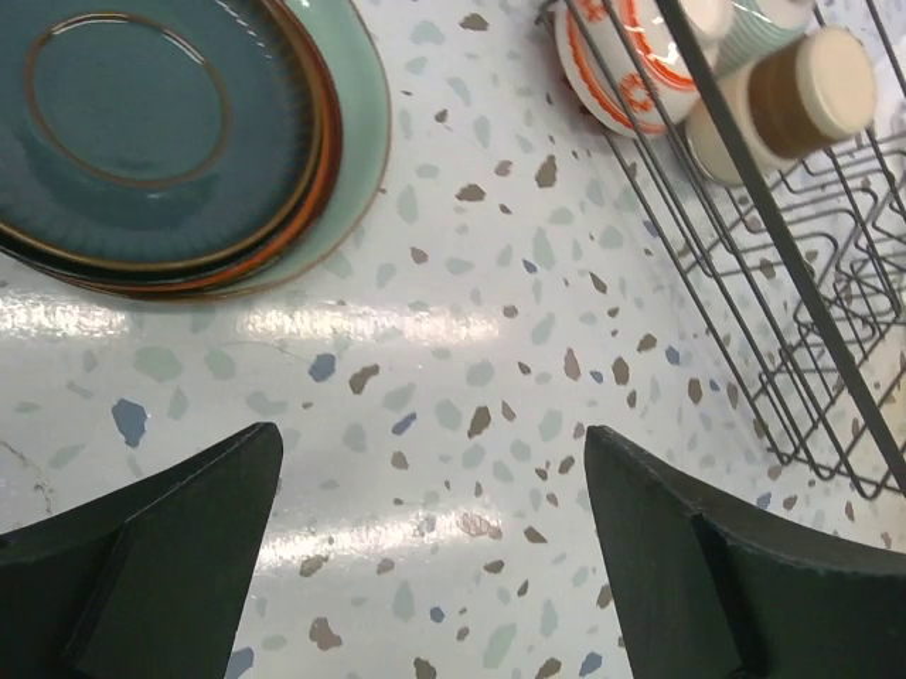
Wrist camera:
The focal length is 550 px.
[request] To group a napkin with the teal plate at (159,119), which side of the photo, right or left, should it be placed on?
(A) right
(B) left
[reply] (B) left
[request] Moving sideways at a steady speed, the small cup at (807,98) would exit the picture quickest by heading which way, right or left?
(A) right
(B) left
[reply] (A) right
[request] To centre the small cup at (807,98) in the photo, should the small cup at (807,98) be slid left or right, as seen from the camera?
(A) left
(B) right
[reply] (A) left
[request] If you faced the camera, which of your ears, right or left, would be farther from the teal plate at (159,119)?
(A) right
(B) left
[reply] (B) left
